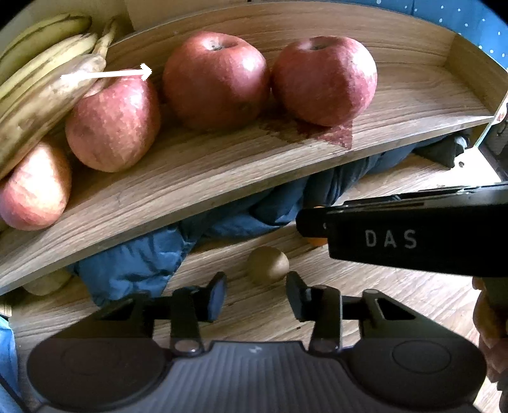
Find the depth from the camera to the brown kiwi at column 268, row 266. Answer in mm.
157 mm.

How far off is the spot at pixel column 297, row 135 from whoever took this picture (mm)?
145 mm.

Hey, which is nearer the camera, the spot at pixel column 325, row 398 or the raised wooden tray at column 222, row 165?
The spot at pixel column 325, row 398.

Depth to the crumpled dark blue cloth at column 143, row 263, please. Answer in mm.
147 mm.

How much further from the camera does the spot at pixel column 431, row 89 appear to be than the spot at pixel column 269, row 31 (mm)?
34 mm.

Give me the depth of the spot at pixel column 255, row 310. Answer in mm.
163 mm.

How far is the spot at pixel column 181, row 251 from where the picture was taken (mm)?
167 mm.

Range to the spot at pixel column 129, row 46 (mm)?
114 mm.

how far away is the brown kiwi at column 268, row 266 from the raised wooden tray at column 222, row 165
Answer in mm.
72 mm.

